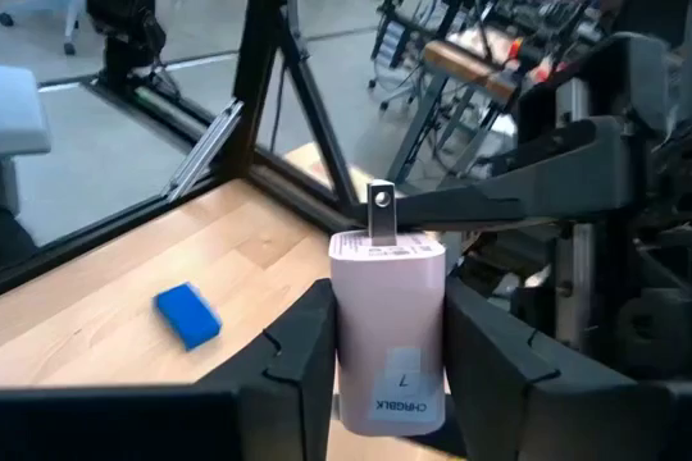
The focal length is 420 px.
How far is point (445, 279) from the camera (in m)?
0.105
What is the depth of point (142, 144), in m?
1.897
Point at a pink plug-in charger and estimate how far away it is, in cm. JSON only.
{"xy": [386, 264], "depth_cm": 9.2}
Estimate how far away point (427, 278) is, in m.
0.093
